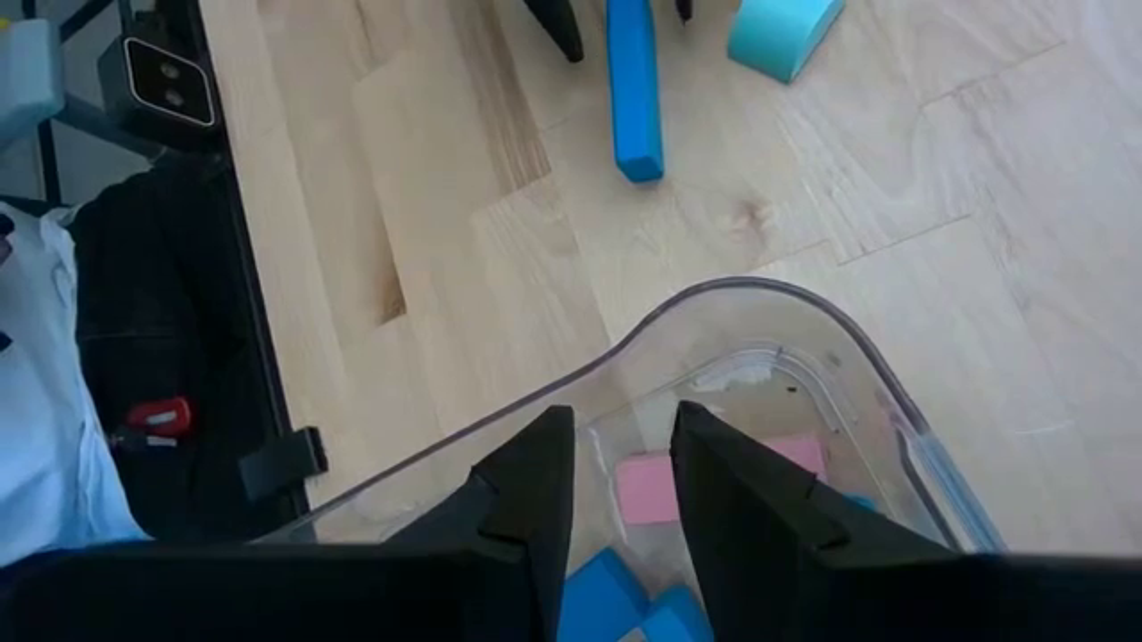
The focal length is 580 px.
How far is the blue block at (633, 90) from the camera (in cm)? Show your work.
Actual size ≈ 1.9 cm
Opposite edges: (611, 92), (657, 89)
Apparent size = √((657 - 611)² + (92 - 89)²) = 46 px
Depth = focal length × actual size / apparent size = 580 × 1.9 / 46 = 24.0 cm
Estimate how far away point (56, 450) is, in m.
0.553
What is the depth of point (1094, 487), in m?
0.184
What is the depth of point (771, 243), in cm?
22.6
